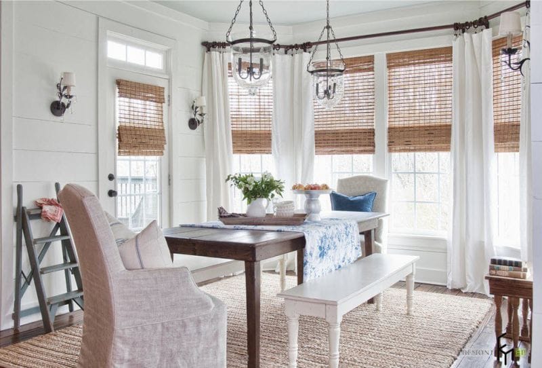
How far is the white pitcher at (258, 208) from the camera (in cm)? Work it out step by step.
Opposite edges: (246, 209), (267, 209)
Real span ~ 14.4 cm
Apparent span = 267 - 246 = 21 px
Focal length ~ 490 px
Distance = focal length * real span / apparent span = 490 * 14.4 / 21 = 336.0 cm
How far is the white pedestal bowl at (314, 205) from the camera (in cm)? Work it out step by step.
Opposite edges: (292, 190), (330, 190)
Real span ~ 27.8 cm
Apparent span = 330 - 292 = 38 px
Distance = focal length * real span / apparent span = 490 * 27.8 / 38 = 358.5 cm
